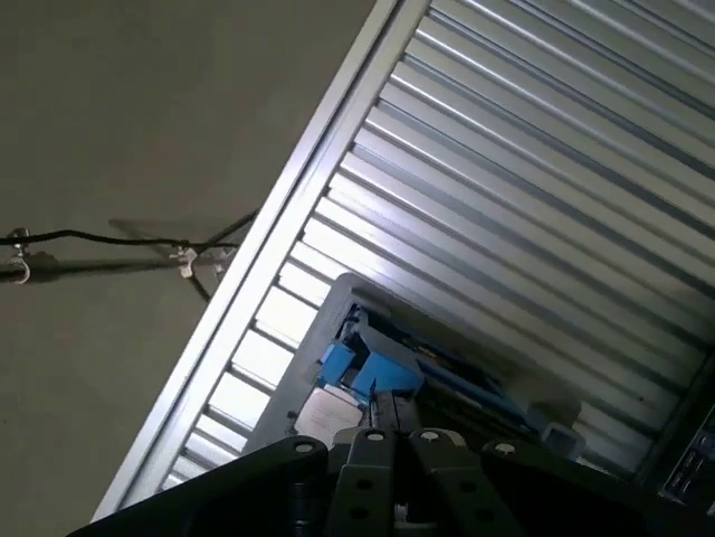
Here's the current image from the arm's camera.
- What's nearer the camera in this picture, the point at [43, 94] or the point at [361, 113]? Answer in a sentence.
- Depth-wise, of the point at [43, 94] and the point at [361, 113], the nearer is the point at [361, 113].
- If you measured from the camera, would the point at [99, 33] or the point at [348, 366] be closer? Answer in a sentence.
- When the point at [99, 33] and the point at [348, 366] are compared by distance to the camera, the closer is the point at [348, 366].
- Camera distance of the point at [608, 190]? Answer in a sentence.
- As far as I can tell, the point at [608, 190] is 33.9 cm from the camera.
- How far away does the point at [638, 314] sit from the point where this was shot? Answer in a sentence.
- The point at [638, 314] lies at roughly 34.3 cm from the camera.
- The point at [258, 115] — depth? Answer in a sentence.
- The distance from the camera to the point at [258, 115] is 107.5 cm.
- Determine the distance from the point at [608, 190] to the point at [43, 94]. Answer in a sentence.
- The distance separating the point at [608, 190] and the point at [43, 94] is roughly 130.3 cm.
